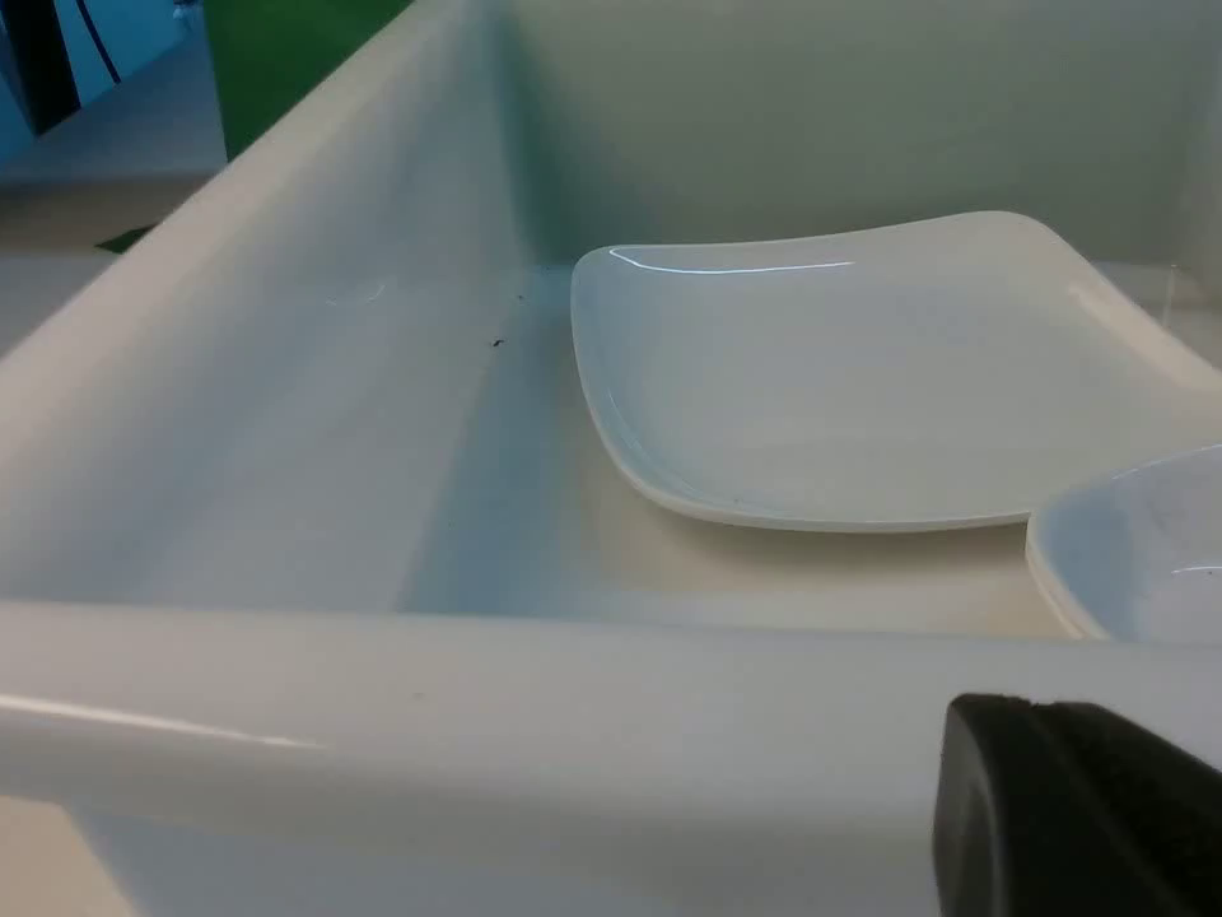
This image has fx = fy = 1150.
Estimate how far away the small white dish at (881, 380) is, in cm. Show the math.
Physical size: about 23.4 cm
Edges: (590, 406), (1189, 349)
Size in pixels = sqrt((1189 - 590)^2 + (406 - 349)^2) = 602 px
Distance from the camera = focal length * physical size / size in pixels = 1150 * 23.4 / 602 = 44.7 cm
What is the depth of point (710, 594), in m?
0.376
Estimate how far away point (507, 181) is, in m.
0.572
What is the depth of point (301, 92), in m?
0.624
